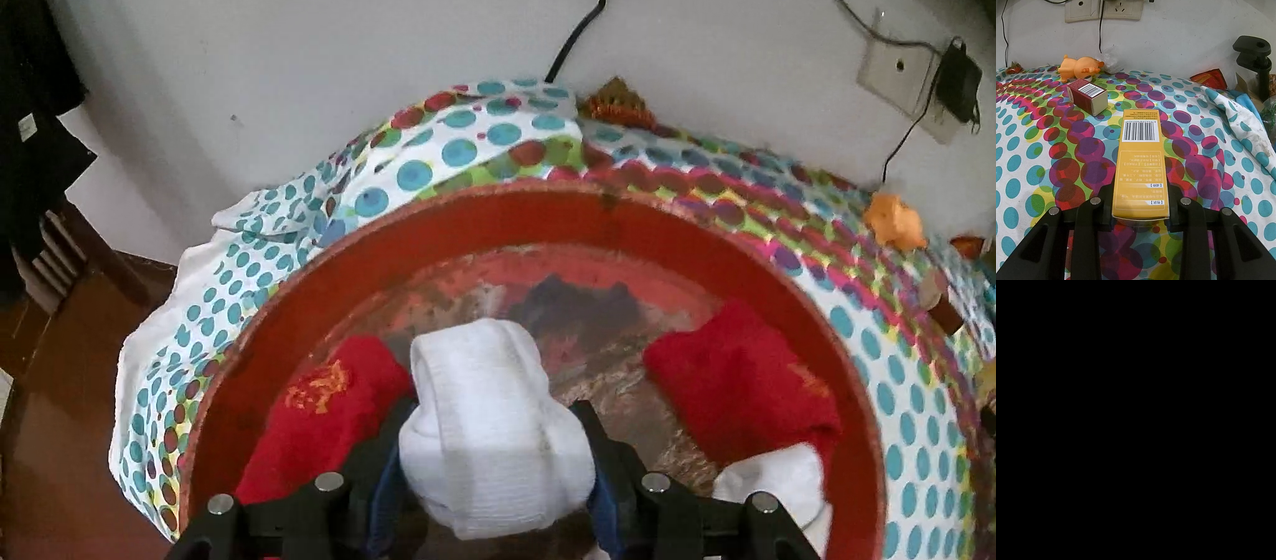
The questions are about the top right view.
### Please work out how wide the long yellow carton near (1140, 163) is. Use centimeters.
Close to 3.0 centimeters.

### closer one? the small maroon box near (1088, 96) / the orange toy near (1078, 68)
Should be the small maroon box.

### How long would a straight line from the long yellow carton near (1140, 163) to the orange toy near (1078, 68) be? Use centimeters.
About 19.9 centimeters, straight-line.

